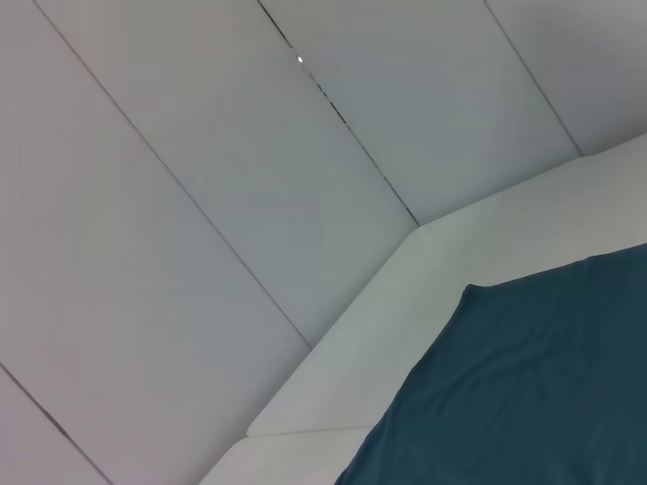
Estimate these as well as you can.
the shirt at (526, 384) or the pale panelled wall at (203, 153) nearer camera - the shirt
point (76, 279) or point (620, 439) nearer camera - point (620, 439)
point (201, 24) depth - 1228 mm
measured depth of point (47, 192) - 994 mm
point (307, 151) camera depth - 1314 mm
point (496, 421) camera distance - 557 mm
point (618, 85) distance from lens - 925 mm
